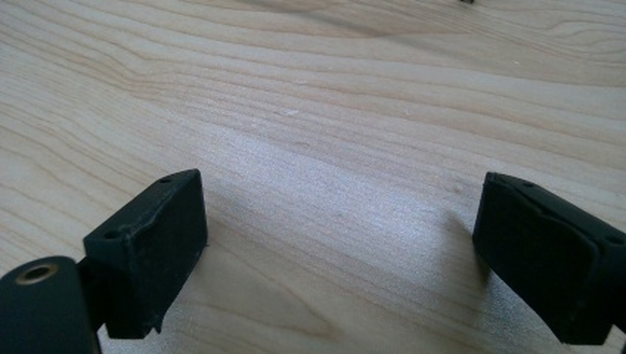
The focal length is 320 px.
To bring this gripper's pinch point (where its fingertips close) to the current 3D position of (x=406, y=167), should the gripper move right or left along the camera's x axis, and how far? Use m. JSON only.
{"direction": "right", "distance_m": 0.024}

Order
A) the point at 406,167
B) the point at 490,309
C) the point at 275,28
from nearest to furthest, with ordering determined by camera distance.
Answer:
the point at 490,309, the point at 406,167, the point at 275,28

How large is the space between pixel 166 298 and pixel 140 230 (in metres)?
0.02

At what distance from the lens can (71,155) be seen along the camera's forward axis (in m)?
0.11

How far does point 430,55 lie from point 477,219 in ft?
0.25

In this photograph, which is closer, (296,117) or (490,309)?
(490,309)

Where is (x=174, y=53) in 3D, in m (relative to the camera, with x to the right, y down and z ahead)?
(-0.058, -0.052, 0.136)

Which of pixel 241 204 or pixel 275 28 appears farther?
pixel 275 28

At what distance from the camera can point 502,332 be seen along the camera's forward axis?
0.291 ft

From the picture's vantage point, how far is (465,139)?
11.6 centimetres

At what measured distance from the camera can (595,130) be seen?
4.65 inches

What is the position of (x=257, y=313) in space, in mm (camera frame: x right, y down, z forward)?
(-16, 39, 91)

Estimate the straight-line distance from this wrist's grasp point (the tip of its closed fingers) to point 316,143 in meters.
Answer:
0.02

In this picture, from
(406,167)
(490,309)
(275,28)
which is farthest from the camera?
(275,28)

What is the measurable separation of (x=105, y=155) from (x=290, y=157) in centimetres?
6.6

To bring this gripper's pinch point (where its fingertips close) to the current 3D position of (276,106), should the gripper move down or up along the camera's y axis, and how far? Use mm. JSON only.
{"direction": "up", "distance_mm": 33}

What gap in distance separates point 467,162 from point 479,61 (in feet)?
0.17

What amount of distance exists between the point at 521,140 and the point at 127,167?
142 mm

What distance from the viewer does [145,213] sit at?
2.56 inches

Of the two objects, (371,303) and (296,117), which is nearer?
(371,303)

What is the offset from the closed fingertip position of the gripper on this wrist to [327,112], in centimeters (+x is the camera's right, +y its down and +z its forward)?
(-0.3, -3.1, 0.9)

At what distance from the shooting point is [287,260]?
98mm

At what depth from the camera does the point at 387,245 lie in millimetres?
99

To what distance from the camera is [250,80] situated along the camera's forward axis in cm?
12.9

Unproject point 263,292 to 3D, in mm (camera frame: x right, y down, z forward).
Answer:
(-14, 34, 94)

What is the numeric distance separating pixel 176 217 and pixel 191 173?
1.5cm

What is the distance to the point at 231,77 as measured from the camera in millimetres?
130
